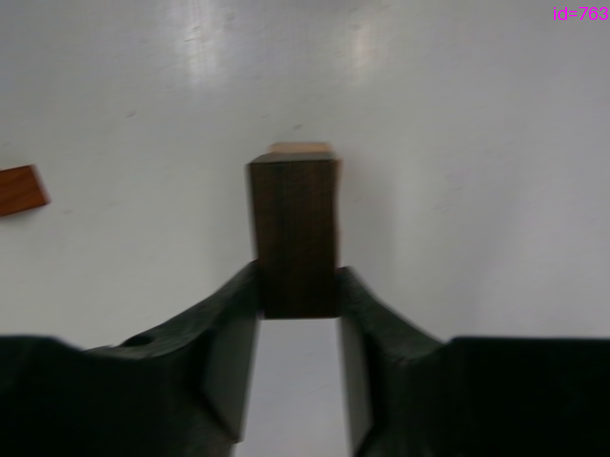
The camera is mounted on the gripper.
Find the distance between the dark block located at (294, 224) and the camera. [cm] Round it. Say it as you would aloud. thirteen centimetres
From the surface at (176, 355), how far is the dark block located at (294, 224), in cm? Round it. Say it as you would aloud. eight centimetres
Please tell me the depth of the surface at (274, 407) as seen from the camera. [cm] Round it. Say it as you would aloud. thirty-two centimetres
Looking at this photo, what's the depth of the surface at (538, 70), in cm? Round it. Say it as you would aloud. twenty-four centimetres
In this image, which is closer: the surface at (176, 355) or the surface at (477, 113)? the surface at (176, 355)
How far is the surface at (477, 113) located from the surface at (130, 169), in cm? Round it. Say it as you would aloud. twenty-four centimetres
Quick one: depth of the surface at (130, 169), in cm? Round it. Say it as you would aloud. twenty-six centimetres
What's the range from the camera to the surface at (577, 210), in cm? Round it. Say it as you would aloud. twenty-six centimetres
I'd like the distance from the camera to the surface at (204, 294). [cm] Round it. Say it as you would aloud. twenty-nine centimetres
